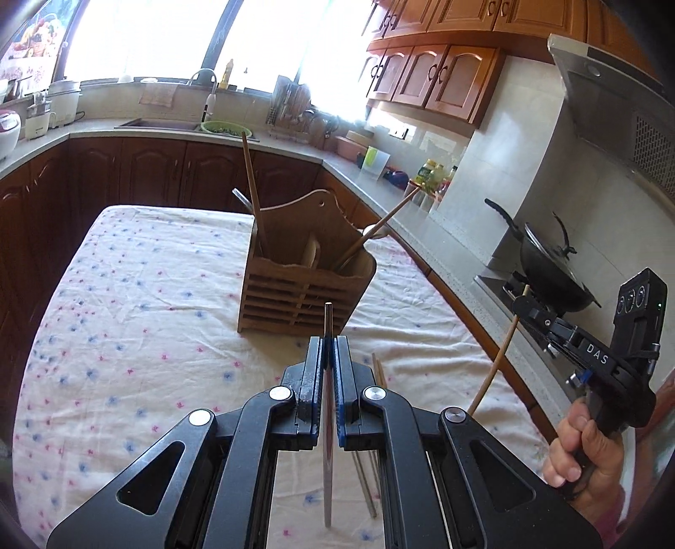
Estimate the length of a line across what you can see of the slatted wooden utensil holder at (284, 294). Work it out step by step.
Physical size ~ 18.9 cm
Edges: (302, 335), (319, 189)
Apparent size = sqrt((319 - 302)**2 + (335 - 189)**2) = 147 px
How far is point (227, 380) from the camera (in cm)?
26.0
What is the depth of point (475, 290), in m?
0.57
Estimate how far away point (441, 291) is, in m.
0.63
